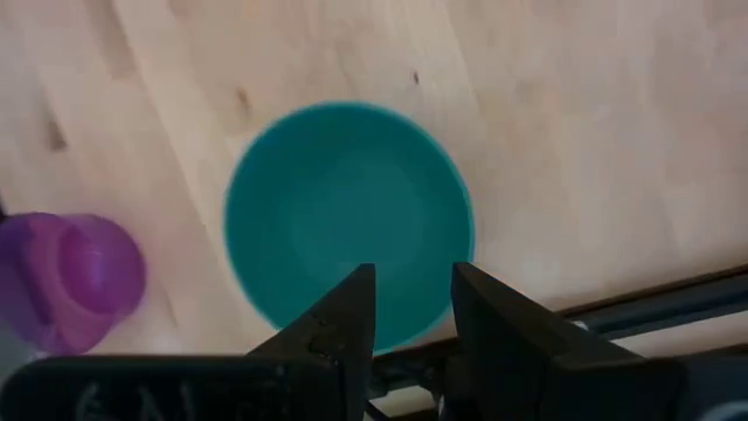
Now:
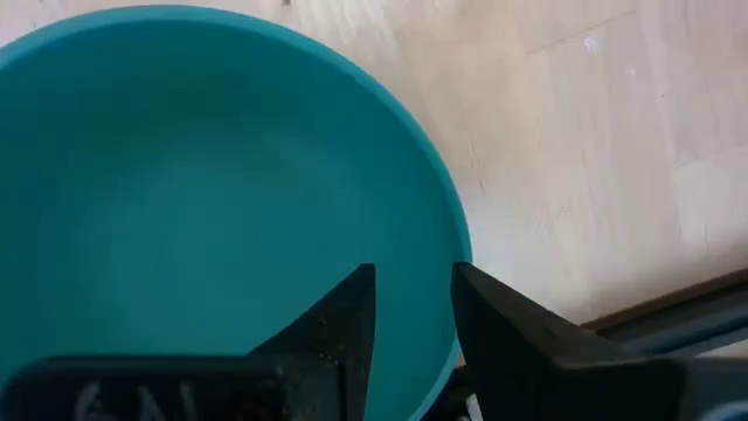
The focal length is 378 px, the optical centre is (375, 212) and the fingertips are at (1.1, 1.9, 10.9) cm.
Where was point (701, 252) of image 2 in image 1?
[693, 257]
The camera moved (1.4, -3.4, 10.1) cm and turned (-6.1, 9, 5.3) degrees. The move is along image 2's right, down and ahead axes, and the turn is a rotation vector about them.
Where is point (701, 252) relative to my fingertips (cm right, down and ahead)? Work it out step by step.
Match in image 1: (693, 257)
Lens distortion: small
Without the rotation = (693, 257) rotated by (6.1, -9, -5.3) degrees = (603, 190)
Parallax in x = 603 − 701 = -98 px
Pixels from centre = 603 − 375 = 228 px
Depth = (focal length × move right − pixels from centre × move ahead) ÷ parallax = (378 × 1.4 − 228 × 10.1) ÷ (-98) = (529.2 − 2302.8) ÷ (-98) = -1773.6 ÷ (-98) = 18.1 cm
Right of the camera ≈ 15.9 cm
Down from the camera ≈ 1.9 cm
From the fingertips = (right, down, depth) − fingertips = (15.9, 1.9, 18.1) − (1.1, 1.9, 10.9) = (14.8, 0.0, 7.2) cm
Is that point where the fingertips would close? no
